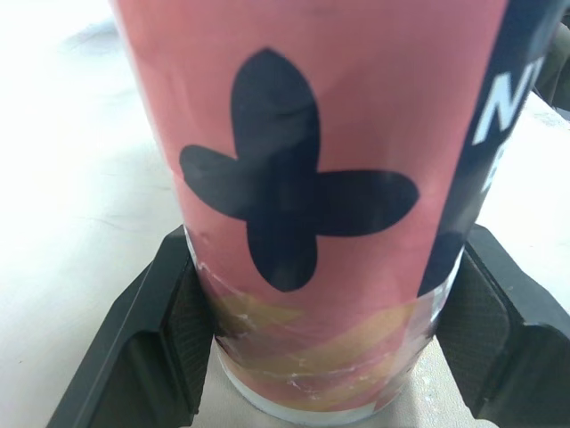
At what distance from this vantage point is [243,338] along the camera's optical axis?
6.8 centimetres

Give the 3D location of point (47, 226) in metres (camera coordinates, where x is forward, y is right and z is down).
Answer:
(0.144, -0.099, 0.005)

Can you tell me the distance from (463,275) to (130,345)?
0.201 ft

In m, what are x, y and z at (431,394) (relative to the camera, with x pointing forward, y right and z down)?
(0.085, 0.036, 0.044)

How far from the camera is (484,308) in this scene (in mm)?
62

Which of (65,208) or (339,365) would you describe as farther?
(65,208)

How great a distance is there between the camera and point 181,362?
2.44 inches

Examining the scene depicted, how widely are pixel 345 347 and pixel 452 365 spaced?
2.7cm

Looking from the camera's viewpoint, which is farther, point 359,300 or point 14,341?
point 14,341

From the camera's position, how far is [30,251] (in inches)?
5.22

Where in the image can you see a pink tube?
[312,178]

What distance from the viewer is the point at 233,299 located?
61 millimetres

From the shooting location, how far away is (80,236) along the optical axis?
13.7 cm

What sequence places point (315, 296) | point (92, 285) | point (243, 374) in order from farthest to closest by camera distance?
point (92, 285), point (243, 374), point (315, 296)

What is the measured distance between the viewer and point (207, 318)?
74mm

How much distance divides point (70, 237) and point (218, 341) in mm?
91

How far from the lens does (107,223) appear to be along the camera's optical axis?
14.1 centimetres

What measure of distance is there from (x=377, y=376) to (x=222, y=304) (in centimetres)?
3.5
